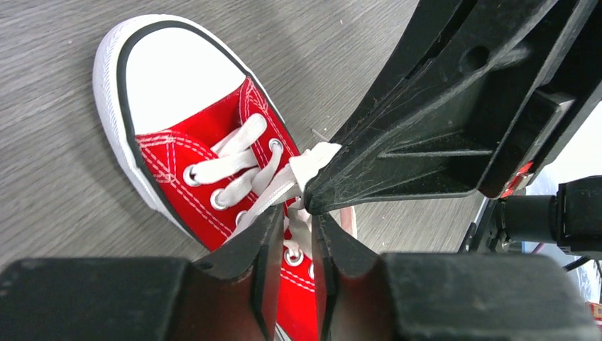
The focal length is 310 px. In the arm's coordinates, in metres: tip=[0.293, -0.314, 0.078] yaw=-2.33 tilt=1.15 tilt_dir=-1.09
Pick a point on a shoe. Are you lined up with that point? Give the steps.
Shoe: at (206, 150)
Where the gripper would land, going straight down: (294, 209)
Offset right in the picture ≈ -0.040 m
Offset up in the picture ≈ 0.027 m
Picture right, in the arm's axes = (cos(yaw), sin(yaw)) = (cos(-2.33), sin(-2.33)) = (-0.688, -0.725)
Picture up, in the arm's axes = (-sin(yaw), cos(yaw)) = (0.725, -0.688)
Move = offset right × picture right + offset up × picture up = -0.040 × (-0.688, -0.725) + 0.027 × (0.725, -0.688) = (0.047, 0.010) m
Goal = tip + move = (0.293, -0.314) + (0.047, 0.010) = (0.340, -0.304) m
Length of the move = √(0.047² + 0.010²) = 0.048 m
Lined up (within 0.02 m)? 0.048 ≥ 0.02, so no
